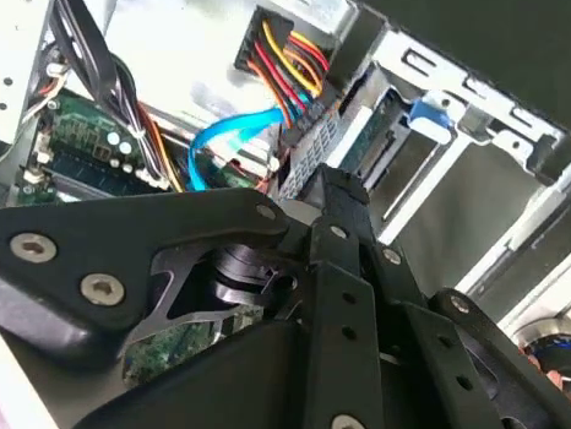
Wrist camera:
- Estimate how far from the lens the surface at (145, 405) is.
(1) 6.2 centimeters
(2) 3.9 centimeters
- 1
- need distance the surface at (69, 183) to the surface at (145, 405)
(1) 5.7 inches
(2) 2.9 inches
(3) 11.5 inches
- 3
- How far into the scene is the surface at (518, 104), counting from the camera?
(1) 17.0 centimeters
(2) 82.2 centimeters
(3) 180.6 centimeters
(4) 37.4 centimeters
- 1
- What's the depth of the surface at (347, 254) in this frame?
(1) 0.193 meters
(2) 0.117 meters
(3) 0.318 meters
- 2
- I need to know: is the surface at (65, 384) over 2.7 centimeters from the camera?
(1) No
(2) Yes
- 2
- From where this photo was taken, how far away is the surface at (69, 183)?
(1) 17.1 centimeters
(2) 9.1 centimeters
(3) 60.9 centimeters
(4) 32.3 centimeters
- 4
